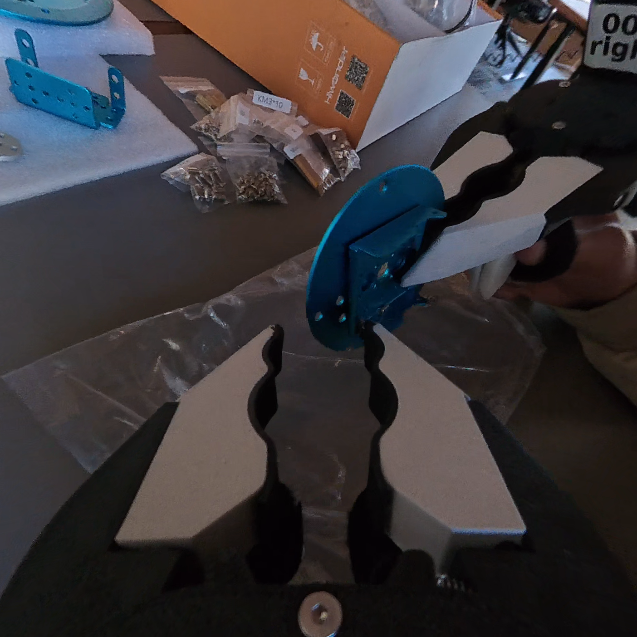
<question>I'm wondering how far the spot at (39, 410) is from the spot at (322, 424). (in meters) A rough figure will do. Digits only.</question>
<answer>0.12</answer>
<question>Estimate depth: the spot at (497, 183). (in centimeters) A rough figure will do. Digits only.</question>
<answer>19</answer>
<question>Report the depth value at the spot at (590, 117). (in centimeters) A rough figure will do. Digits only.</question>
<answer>19</answer>
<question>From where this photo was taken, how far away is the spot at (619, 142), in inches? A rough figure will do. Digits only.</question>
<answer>7</answer>
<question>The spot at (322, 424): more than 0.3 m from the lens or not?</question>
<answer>no</answer>
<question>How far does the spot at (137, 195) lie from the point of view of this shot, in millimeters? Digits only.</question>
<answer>240</answer>
